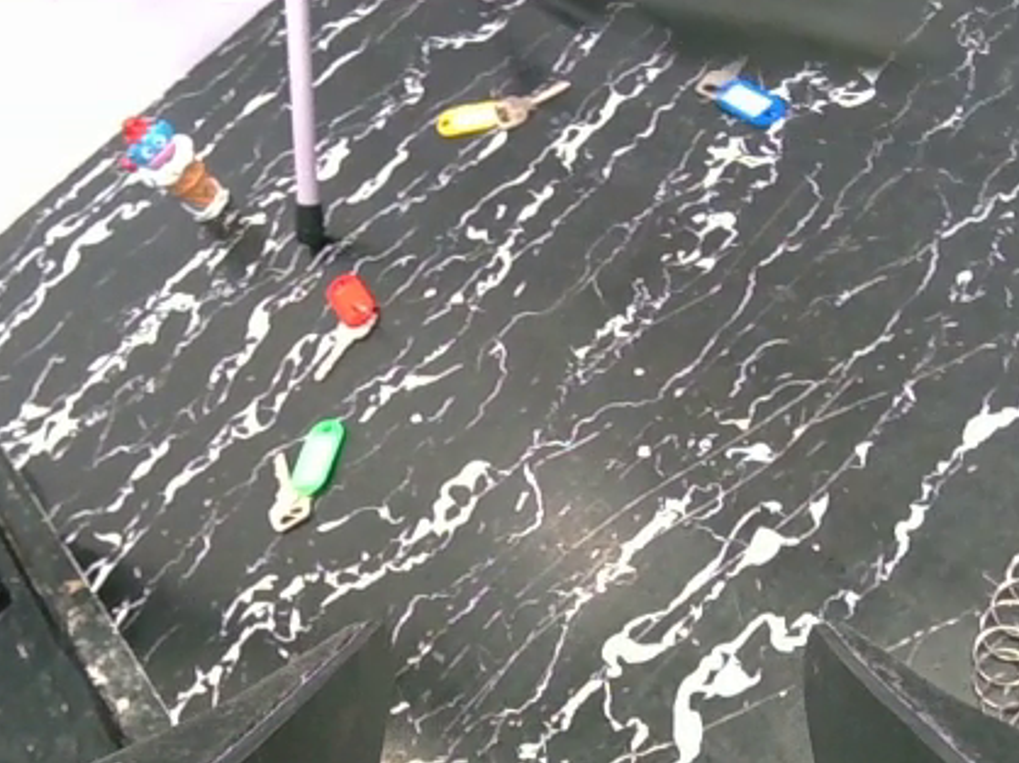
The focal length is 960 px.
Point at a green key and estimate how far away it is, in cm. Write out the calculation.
Position in the image: (325, 442)
Edges: (302, 492), (335, 419)
Size in pixels = √((335 − 302)² + (492 − 419)²) = 80 px
Actual size ≈ 4.7 cm
Distance from the camera = focal length × actual size ÷ size in pixels = 960 × 4.7 ÷ 80 = 56.4 cm
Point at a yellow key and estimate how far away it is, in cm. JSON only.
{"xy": [471, 118], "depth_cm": 63.2}
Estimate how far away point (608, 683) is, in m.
0.41
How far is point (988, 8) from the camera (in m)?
0.53
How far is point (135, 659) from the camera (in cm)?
50.7
